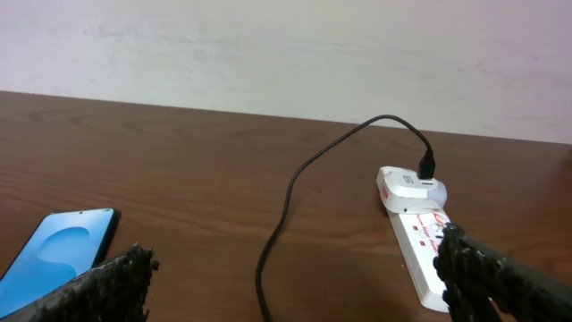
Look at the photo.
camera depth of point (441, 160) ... 19.2 inches.
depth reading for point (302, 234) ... 12.6 inches.
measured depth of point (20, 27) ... 23.0 inches.
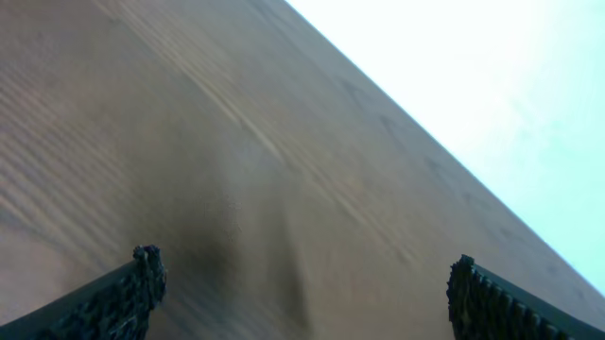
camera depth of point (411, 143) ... 21.1 inches.
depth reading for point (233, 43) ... 15.4 inches.
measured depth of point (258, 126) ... 13.0 inches.
